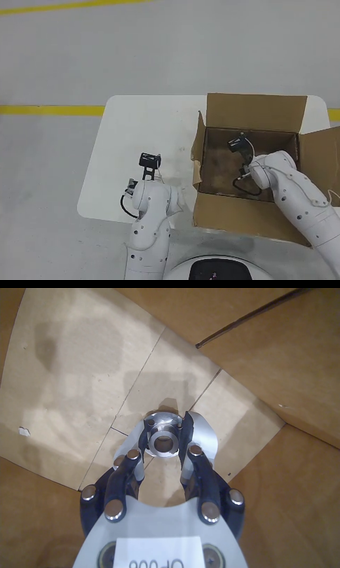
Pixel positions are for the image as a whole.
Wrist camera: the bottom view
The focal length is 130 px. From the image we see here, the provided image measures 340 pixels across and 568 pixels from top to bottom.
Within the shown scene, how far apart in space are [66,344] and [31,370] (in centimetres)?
4.3

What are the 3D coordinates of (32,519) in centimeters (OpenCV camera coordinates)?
(-13.5, 9.9, 11.7)

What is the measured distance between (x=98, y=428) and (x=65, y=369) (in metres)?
0.062

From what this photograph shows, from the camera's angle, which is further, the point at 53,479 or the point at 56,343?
the point at 53,479

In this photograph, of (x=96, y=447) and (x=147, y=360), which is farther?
(x=96, y=447)

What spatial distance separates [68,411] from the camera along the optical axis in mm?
125

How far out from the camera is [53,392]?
11.7 centimetres

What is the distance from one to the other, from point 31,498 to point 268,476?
0.266 m

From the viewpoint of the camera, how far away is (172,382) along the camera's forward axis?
0.123 metres

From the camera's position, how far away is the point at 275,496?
12.0 cm

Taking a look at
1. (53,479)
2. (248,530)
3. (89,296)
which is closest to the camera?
(89,296)

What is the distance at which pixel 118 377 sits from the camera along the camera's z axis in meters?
0.116

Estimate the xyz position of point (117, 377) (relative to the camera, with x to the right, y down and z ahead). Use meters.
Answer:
(-0.043, -0.042, 0.116)

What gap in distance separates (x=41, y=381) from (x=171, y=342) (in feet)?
0.407

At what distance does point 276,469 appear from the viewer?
0.132m

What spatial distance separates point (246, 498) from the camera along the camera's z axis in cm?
14.6

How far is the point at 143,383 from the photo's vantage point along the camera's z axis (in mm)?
120
